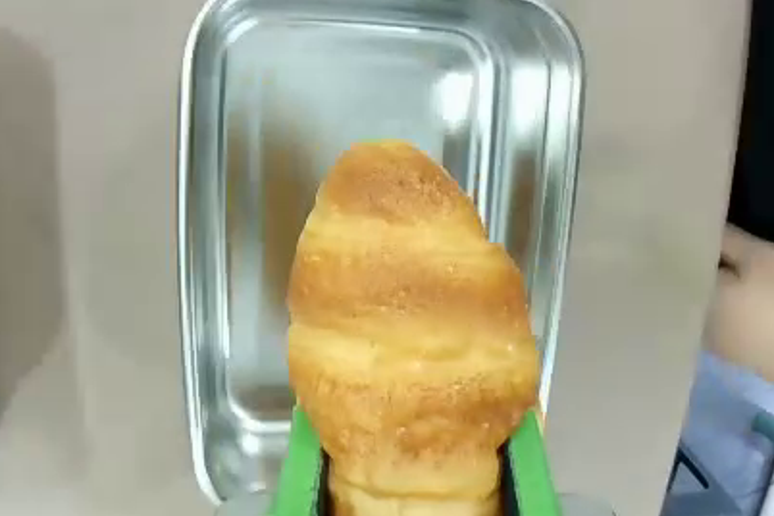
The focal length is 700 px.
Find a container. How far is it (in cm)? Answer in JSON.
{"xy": [310, 60], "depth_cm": 24.9}
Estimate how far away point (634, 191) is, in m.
0.302
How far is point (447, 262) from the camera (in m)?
0.126
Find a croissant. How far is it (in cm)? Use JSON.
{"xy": [414, 362], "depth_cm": 12.1}
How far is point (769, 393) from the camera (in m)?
1.616
